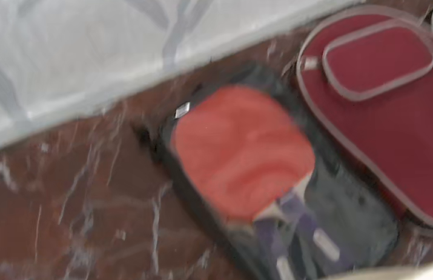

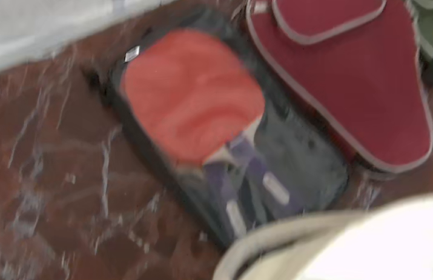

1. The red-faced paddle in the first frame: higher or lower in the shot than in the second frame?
lower
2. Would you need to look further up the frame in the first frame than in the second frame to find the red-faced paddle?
no
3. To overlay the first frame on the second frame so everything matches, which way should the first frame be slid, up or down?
up
